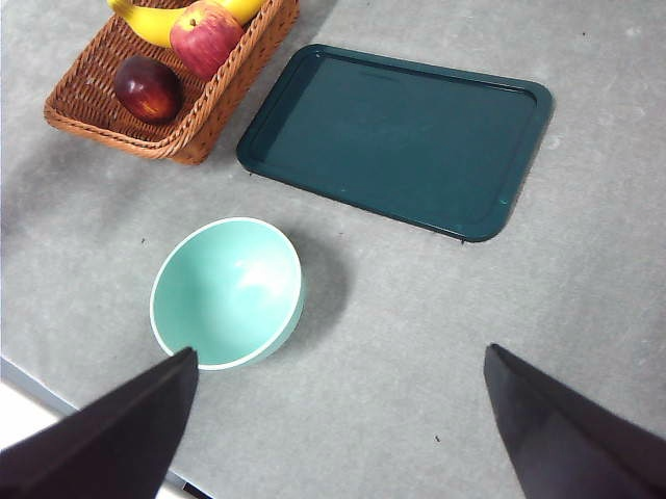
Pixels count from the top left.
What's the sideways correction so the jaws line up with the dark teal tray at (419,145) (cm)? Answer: For the dark teal tray at (419,145): 7.1 cm to the right.
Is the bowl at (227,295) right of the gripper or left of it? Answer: Pretty sure it's left.
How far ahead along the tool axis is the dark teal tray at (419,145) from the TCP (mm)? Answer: The dark teal tray at (419,145) is 327 mm ahead.
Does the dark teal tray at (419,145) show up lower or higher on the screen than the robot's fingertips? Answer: In the image, the dark teal tray at (419,145) appears higher than the robot's fingertips.
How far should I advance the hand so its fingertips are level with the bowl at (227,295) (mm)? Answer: The bowl at (227,295) is 256 mm ahead.
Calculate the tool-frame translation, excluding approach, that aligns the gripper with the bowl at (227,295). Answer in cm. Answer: To line the gripper up with the bowl at (227,295) in its own frame, it should move 9.8 cm to the left and 11.2 cm down.
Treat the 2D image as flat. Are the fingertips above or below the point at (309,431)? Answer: In the 2D image, the fingertips are above the point at (309,431).
